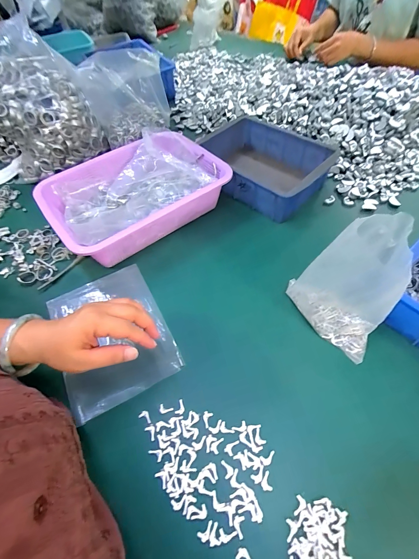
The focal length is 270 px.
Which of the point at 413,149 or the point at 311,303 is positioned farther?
the point at 413,149

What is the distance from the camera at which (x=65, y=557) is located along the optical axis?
191mm

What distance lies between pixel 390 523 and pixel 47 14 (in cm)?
161.8

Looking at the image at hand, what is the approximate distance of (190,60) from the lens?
3.174 feet

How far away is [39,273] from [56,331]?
0.743 ft

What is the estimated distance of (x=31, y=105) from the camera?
1.672 ft

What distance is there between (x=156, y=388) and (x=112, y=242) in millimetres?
211

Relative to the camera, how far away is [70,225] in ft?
1.487

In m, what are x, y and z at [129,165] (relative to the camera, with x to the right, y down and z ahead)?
(-0.155, -0.221, 0.527)

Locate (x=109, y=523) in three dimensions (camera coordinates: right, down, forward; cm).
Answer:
(-9.2, 22.6, 25.4)

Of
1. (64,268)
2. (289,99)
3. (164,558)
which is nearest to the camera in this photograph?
(164,558)

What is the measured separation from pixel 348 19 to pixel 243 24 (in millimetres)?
1580

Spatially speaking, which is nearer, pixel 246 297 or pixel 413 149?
pixel 246 297

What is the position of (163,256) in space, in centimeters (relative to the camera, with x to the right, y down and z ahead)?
(-8.0, -4.1, 48.0)

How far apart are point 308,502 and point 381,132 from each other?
658 millimetres

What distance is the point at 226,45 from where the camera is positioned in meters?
1.004

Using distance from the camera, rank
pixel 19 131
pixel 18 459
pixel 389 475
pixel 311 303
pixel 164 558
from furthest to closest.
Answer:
pixel 19 131
pixel 311 303
pixel 389 475
pixel 164 558
pixel 18 459

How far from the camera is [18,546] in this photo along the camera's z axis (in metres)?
0.174

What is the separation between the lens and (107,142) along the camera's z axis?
2.077ft

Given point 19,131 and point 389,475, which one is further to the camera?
point 19,131

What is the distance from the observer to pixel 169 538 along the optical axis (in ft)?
0.868

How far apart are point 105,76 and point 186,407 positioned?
0.596m

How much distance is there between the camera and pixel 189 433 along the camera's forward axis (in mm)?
316
